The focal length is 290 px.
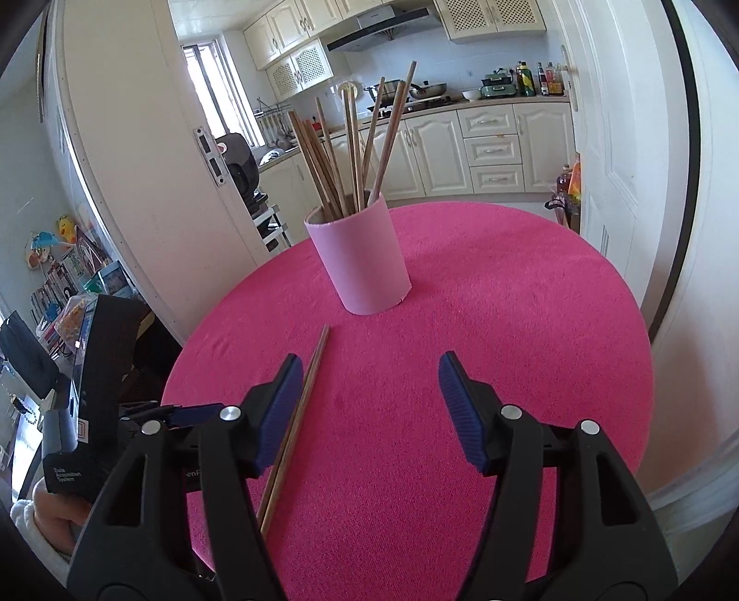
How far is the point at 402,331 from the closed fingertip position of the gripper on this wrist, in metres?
0.13

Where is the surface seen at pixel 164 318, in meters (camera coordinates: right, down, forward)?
(-0.399, 0.060, 0.445)

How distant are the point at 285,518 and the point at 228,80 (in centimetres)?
310.7

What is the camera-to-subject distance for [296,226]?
2.14 m

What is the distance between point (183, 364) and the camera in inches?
12.78

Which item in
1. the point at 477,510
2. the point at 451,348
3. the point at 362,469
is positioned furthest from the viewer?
the point at 451,348

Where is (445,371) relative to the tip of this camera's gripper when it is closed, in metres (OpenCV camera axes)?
(0.029, -0.003, -0.021)

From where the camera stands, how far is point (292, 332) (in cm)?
31.1

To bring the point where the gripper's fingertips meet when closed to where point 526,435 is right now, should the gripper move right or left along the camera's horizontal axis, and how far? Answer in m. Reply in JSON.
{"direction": "right", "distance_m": 0.043}

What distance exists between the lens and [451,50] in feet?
5.38

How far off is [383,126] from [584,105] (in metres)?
1.68

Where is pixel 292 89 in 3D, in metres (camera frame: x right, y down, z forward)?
(-0.780, -1.968, 2.273)

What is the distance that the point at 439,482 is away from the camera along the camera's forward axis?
0.14 metres

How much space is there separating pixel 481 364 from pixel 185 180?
0.57 meters

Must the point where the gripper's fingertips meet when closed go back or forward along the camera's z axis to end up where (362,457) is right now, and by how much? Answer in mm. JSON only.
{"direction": "forward", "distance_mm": 42}

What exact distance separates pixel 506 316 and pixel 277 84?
3.13m

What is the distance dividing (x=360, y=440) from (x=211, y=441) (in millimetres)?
143

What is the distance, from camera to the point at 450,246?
0.35 metres

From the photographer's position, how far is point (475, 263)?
306 mm

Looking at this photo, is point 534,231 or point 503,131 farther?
point 503,131

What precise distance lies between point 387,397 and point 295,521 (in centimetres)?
11.8

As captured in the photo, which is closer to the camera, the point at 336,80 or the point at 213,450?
the point at 213,450

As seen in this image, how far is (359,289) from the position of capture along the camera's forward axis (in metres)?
0.28

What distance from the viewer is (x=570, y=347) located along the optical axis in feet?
0.59

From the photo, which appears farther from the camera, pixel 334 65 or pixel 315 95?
pixel 315 95

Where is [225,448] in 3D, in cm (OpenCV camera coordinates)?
(-3.9, 4.2, 6.0)

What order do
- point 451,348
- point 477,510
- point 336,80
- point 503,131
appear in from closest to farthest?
1. point 477,510
2. point 451,348
3. point 503,131
4. point 336,80
